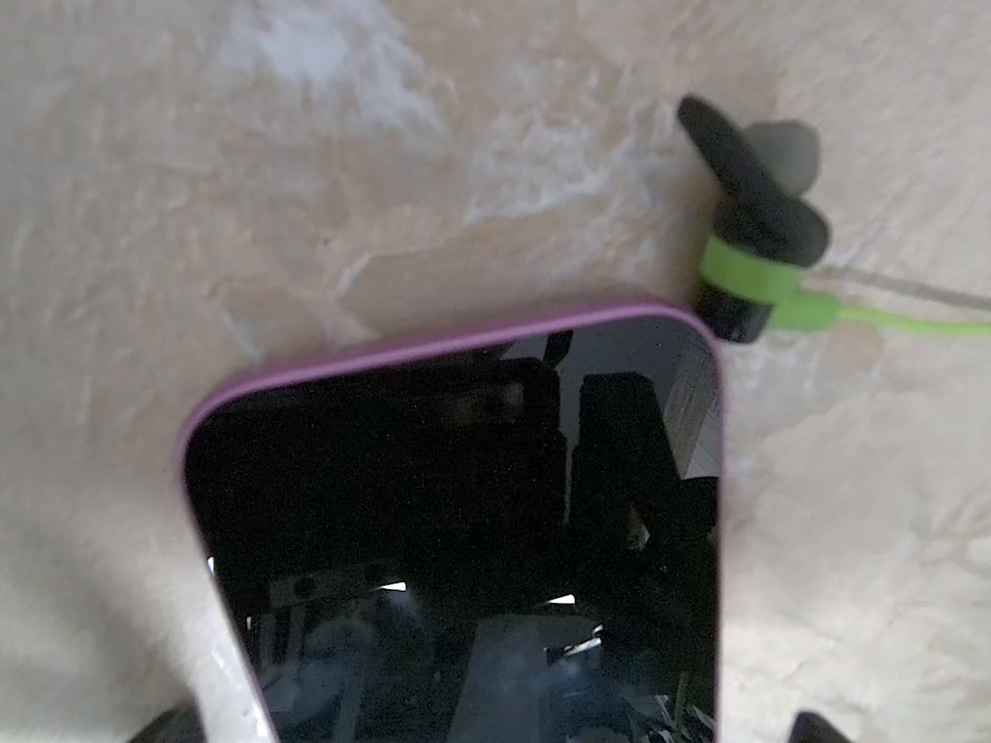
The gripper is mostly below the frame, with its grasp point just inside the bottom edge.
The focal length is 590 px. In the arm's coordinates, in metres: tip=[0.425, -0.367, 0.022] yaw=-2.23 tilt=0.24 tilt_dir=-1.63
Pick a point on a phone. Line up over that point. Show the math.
Phone: at (469, 590)
Where the gripper would land: (502, 741)
Gap right in the picture ~ -0.005 m
Gap up in the picture ~ 0.030 m
Picture right, in the arm's axes = (cos(yaw), sin(yaw)) = (cos(-2.23), sin(-2.23)) = (-0.612, -0.790)
Picture up, in the arm's axes = (-sin(yaw), cos(yaw)) = (0.790, -0.612)
Move = gap right * picture right + gap up * picture up = -0.005 * (-0.612, -0.790) + 0.030 * (0.790, -0.612) = (0.027, -0.014) m
Goal = tip + move = (0.425, -0.367) + (0.027, -0.014) = (0.452, -0.381) m
Distance to move = sqrt(0.027**2 + (-0.014)**2) = 0.030 m
Lined up before moving (within 0.02 m)? 0.030 >= 0.02, so no
